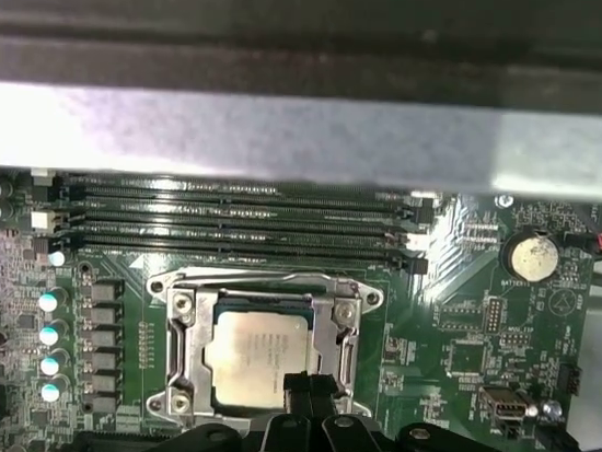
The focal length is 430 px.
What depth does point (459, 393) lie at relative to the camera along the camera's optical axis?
0.665 feet

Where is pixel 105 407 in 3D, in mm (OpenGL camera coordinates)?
(-88, -82, -191)

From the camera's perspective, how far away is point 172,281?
18.8cm

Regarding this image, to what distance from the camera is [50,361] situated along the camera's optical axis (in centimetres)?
18.4

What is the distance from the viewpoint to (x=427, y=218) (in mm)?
174

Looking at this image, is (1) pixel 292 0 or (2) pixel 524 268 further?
(2) pixel 524 268

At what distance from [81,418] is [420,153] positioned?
0.721 ft

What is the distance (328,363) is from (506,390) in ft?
0.275

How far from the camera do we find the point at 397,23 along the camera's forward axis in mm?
33

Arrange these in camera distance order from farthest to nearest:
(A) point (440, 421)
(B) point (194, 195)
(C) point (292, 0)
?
(A) point (440, 421), (B) point (194, 195), (C) point (292, 0)

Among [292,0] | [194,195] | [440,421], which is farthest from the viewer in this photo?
[440,421]

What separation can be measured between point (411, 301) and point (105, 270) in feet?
0.448

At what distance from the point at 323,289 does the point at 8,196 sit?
0.142 meters

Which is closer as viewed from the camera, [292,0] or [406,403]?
[292,0]

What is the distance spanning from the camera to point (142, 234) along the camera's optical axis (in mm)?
185

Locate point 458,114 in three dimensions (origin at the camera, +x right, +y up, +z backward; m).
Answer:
(0.012, 0.009, -0.035)

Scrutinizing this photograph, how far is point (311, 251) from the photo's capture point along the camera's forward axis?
18.8cm

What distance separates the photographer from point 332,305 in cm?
18.7

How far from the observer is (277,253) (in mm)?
188

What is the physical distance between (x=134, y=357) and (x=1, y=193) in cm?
9.1

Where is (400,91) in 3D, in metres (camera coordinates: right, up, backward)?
(0.008, 0.011, -0.034)

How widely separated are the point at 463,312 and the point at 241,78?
18.8 cm

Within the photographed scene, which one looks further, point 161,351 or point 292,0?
point 161,351
